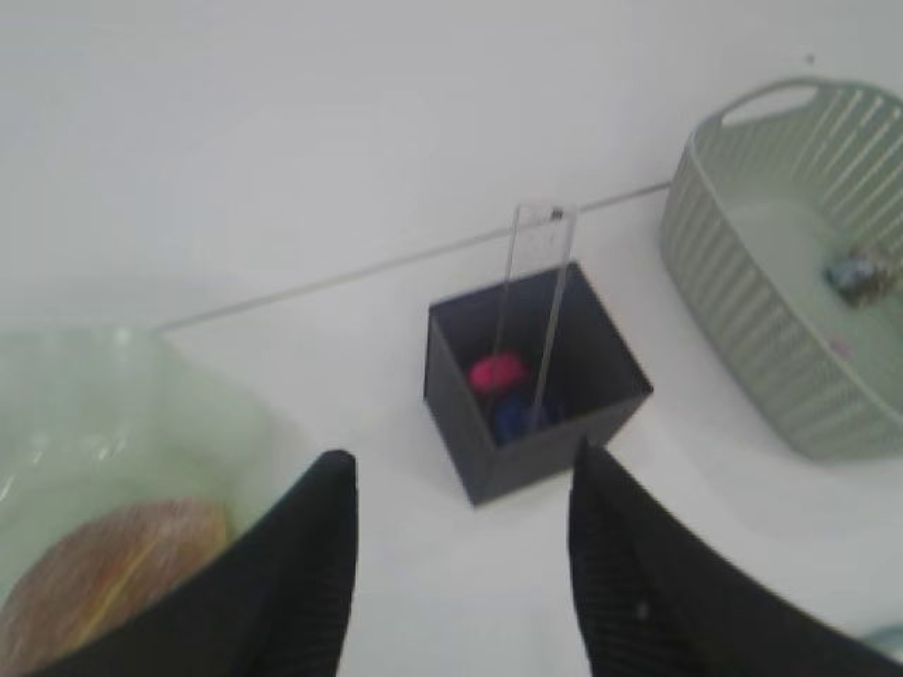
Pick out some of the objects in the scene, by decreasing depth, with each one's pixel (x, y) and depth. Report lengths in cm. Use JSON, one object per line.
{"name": "green plastic basket", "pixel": [782, 182], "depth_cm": 45.7}
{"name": "light green bowl", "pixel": [93, 423], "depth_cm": 34.9}
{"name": "blue ball", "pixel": [511, 421], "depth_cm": 34.5}
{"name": "black open box", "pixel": [600, 384], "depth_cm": 31.5}
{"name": "brown bread loaf", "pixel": [122, 562], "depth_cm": 27.8}

